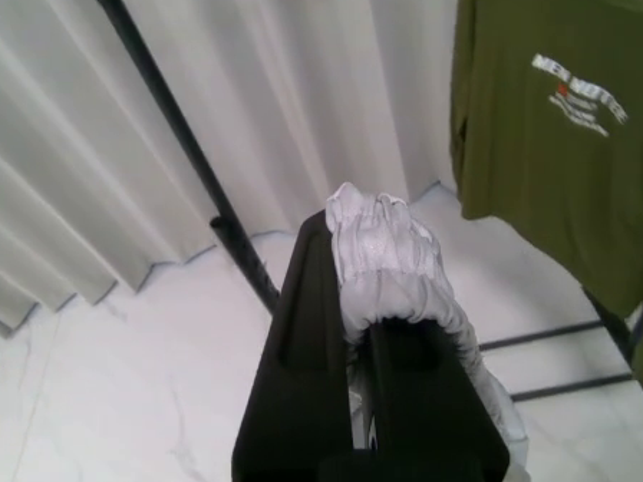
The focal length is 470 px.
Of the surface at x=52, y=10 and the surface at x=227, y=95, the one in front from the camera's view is the surface at x=52, y=10.
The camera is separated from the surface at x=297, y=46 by 111 centimeters.
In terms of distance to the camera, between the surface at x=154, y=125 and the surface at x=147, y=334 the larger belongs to the surface at x=147, y=334.
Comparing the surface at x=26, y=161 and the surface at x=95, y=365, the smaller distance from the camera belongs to the surface at x=26, y=161.
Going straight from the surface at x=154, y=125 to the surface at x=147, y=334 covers 69 centimeters.
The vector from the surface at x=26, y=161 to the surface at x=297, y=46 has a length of 80 centimeters.
